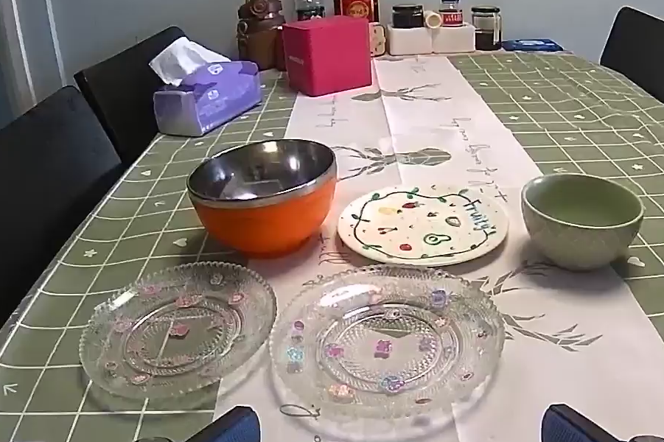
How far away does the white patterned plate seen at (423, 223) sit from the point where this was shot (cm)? The camera sees the white patterned plate seen at (423, 223) at a depth of 48.3 cm.
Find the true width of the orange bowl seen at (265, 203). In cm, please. Measured across, the orange bowl seen at (265, 203) comes to 11.2 cm.
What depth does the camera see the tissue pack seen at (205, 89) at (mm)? The z-distance from the camera to the tissue pack seen at (205, 89) is 727 mm.
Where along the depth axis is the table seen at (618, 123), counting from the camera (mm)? In camera coordinates, the table seen at (618, 123) has a depth of 712 mm.
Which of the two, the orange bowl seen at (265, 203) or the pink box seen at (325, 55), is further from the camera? Out of the orange bowl seen at (265, 203) and the pink box seen at (325, 55), the one further from the camera is the pink box.
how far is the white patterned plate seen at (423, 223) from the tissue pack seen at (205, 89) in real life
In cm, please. The real-world distance between the tissue pack seen at (205, 89) and the white patterned plate seen at (423, 223) is approximately 45.0 cm.
